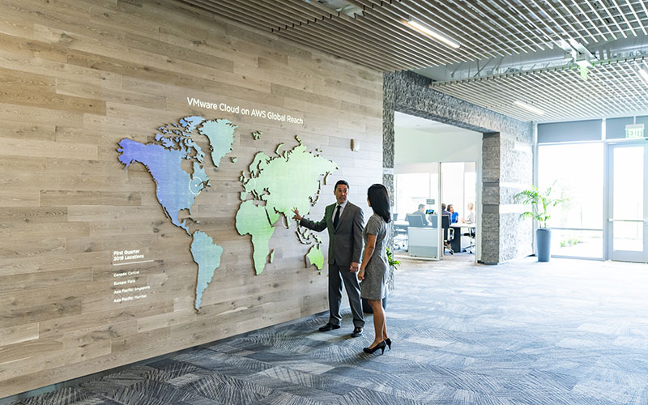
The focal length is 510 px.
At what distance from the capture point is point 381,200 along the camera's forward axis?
492 cm

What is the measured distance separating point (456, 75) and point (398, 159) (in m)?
5.14

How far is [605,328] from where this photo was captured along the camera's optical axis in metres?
6.08

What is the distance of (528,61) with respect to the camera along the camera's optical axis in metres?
8.02

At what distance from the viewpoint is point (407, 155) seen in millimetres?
13578

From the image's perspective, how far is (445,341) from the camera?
18.0 ft

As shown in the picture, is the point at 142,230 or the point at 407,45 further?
the point at 407,45

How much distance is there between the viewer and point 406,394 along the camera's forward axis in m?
3.96

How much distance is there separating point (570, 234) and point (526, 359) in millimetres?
9525

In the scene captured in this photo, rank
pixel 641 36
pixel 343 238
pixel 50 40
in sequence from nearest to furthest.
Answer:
1. pixel 50 40
2. pixel 343 238
3. pixel 641 36

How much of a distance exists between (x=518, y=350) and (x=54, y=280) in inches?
171

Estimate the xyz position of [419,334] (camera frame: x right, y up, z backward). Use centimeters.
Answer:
(108, -149, -577)

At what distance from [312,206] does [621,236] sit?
9719 millimetres

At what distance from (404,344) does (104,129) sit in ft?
11.7

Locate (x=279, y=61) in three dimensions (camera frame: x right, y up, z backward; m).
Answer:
(-0.51, 1.62, -5.89)

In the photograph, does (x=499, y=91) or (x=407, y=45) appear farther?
(x=499, y=91)

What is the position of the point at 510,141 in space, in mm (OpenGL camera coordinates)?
(4565, 1495, -12484)

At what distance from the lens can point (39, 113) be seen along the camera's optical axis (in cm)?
392

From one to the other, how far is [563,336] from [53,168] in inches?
213

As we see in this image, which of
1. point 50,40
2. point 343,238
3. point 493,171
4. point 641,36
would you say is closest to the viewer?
point 50,40

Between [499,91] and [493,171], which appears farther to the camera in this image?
[493,171]

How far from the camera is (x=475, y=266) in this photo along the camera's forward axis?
1172 cm

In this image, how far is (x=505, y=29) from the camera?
561 cm
